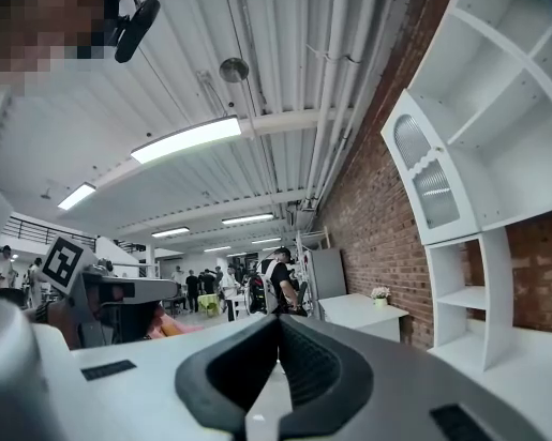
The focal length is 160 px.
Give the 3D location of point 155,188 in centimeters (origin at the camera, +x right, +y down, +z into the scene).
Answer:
(-212.7, -59.7, 249.1)

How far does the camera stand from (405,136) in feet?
1.83

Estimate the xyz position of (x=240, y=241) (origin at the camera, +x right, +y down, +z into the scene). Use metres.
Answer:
(-1.040, 0.604, 4.619)

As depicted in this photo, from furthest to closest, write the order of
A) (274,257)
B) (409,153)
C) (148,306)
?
(274,257) > (409,153) > (148,306)

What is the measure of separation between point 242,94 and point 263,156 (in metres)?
0.98

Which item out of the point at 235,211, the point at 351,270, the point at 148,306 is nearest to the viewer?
the point at 148,306

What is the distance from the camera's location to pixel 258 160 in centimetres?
234.5

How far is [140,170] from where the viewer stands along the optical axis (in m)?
1.68

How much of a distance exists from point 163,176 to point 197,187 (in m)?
0.65

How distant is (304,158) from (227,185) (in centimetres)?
144.2

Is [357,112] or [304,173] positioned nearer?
[357,112]

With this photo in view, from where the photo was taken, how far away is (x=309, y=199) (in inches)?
115.97

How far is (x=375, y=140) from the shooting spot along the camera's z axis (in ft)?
3.94

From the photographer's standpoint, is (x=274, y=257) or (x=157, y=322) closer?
(x=157, y=322)

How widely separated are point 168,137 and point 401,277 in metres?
2.33

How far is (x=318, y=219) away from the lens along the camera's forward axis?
4061 millimetres

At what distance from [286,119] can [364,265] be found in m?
1.88

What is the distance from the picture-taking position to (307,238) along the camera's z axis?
3.29 m

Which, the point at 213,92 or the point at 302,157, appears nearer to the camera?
the point at 213,92

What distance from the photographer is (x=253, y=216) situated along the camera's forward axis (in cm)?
355.5

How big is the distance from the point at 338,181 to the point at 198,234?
12.837ft

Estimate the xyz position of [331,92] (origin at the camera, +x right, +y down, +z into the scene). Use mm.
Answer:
(417, -998, 1038)

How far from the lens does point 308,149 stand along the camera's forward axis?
7.360ft
